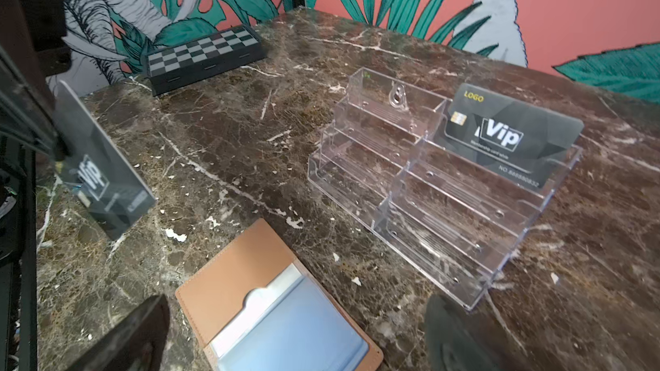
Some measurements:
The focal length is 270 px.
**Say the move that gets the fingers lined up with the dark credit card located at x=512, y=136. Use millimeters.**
175 millimetres right, 1 millimetre up

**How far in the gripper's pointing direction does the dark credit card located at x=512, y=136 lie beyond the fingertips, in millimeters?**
141 millimetres

